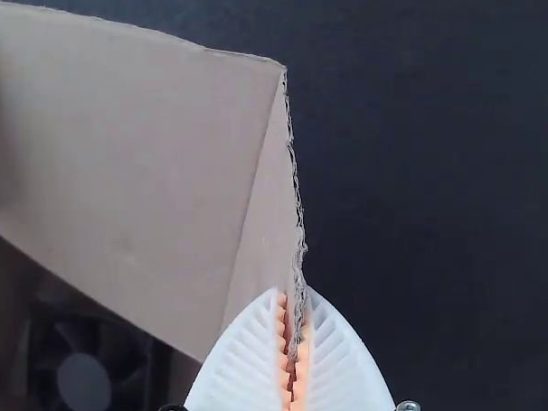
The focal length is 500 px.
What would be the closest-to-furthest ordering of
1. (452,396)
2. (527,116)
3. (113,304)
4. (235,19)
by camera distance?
(113,304), (452,396), (527,116), (235,19)

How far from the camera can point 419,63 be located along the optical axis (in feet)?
1.027

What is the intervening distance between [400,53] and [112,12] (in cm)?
23.7

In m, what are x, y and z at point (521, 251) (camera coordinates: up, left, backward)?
(-0.027, -0.151, -0.271)

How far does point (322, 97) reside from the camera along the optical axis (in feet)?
1.040

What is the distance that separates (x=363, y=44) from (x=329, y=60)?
0.089 ft

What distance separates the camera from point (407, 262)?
28.2 cm

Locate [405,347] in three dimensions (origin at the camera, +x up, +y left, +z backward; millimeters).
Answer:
(-82, -75, -269)

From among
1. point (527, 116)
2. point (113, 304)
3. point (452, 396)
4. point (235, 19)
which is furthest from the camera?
point (235, 19)

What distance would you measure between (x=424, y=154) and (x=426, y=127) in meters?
0.018

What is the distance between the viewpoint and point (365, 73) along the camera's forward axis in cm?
31.7

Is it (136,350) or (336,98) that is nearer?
(136,350)

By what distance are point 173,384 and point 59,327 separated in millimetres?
82

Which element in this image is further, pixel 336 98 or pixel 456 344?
pixel 336 98

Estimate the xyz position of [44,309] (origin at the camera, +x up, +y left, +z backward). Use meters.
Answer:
(-0.068, 0.153, -0.291)

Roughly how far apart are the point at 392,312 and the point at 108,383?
171mm

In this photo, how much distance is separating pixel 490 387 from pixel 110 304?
0.710ft

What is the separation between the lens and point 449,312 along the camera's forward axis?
10.62 inches

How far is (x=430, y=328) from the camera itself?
26.9 cm

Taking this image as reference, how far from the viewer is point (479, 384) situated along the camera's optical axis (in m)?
0.255

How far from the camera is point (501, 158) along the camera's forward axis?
0.287 m

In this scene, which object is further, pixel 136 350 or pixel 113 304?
pixel 136 350

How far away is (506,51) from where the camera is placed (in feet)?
1.002
